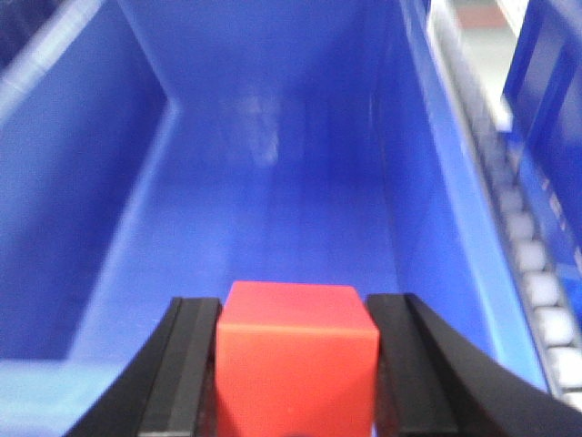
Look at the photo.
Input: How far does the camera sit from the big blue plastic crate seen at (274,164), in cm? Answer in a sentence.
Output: The range from the camera to the big blue plastic crate seen at (274,164) is 53.7 cm.
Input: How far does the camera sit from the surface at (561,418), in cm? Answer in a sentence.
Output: The surface at (561,418) has a depth from the camera of 6.3 cm.
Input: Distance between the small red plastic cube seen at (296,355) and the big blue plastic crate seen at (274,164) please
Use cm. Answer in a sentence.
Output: The actual distance between the small red plastic cube seen at (296,355) and the big blue plastic crate seen at (274,164) is close to 45.3 cm.
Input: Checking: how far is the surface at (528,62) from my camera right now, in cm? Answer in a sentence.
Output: The camera sees the surface at (528,62) at a depth of 53.5 cm.
